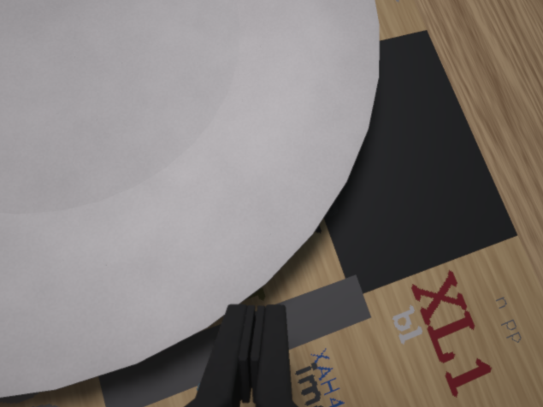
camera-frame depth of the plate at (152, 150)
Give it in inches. 5.5 in.
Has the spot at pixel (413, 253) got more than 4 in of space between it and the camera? Yes.
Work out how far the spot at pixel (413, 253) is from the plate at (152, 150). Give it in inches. 4.2 in.
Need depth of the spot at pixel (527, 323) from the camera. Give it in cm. 14.6 cm.
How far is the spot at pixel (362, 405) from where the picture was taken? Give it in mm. 133 mm.
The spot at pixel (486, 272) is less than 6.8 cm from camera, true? No.
